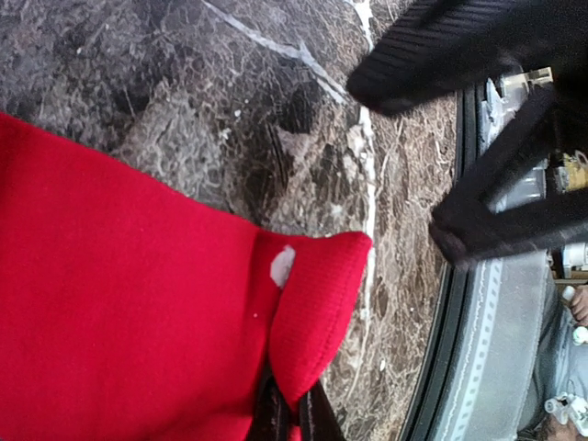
camera depth of the spot at pixel x=500, y=424: 29.3cm
the spot at pixel x=372, y=28 to the spot at pixel x=388, y=252 straight line: 12.2cm
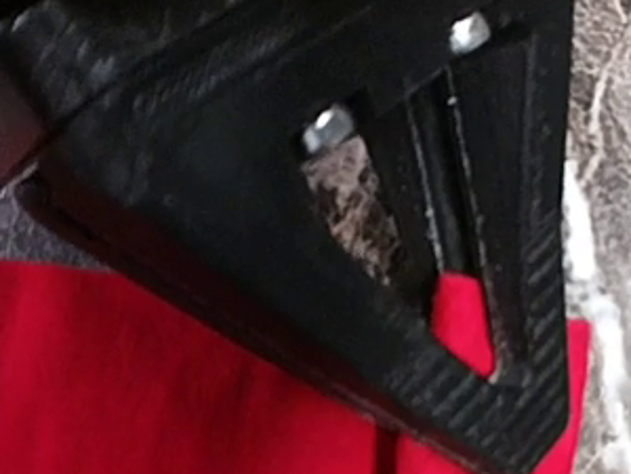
camera depth of the spot at pixel x=434, y=135: 10.0cm
the spot at pixel x=343, y=203 to the spot at pixel x=434, y=135 straight line: 3.9cm
